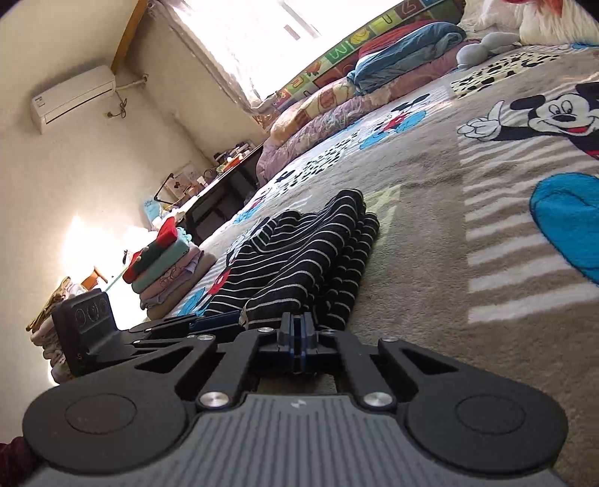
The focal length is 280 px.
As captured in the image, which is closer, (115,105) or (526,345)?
(526,345)

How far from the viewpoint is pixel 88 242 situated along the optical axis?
61.79 inches

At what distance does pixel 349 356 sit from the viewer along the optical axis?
7.5 cm

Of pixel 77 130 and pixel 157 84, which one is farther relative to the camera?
pixel 157 84

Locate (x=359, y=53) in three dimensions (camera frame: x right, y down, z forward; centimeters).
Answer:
(34.9, -109.5, 121.4)

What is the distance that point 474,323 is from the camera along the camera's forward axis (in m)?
0.122

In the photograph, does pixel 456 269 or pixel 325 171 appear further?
pixel 325 171

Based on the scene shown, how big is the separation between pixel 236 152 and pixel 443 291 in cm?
203.9

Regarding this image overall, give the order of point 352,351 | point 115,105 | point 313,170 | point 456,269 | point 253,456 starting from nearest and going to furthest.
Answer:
1. point 253,456
2. point 352,351
3. point 456,269
4. point 313,170
5. point 115,105

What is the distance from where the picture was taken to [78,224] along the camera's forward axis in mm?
1535

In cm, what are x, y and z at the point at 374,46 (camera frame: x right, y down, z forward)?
(40.9, -107.6, 111.8)

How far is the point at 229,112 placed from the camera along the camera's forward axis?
1982 millimetres

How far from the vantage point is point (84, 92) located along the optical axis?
151.9cm

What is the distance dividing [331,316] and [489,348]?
0.100m

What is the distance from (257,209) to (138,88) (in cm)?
230.4

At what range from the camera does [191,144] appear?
2.346 meters

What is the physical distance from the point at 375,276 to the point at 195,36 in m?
2.097

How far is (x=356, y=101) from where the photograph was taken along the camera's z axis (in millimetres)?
1094

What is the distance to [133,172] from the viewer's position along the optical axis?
1.913 metres

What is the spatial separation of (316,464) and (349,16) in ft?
6.300

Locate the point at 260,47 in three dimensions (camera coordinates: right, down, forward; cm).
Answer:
(-24.4, -142.4, 154.6)

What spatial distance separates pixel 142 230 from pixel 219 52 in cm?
133.3

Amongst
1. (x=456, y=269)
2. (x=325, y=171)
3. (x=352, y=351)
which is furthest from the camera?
(x=325, y=171)
